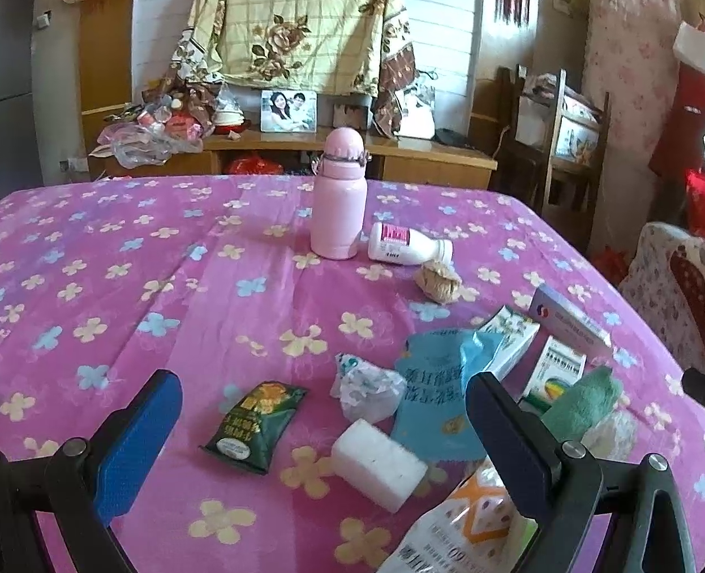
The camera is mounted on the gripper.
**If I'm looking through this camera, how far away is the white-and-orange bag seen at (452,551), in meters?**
0.156 m

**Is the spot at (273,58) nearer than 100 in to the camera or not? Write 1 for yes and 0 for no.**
1

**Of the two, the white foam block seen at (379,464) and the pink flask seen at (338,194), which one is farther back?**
the pink flask

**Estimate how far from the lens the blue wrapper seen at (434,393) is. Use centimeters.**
25.1 cm

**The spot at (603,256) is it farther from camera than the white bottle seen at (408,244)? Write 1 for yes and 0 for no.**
1

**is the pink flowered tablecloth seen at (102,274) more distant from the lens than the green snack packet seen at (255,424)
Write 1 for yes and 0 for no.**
1

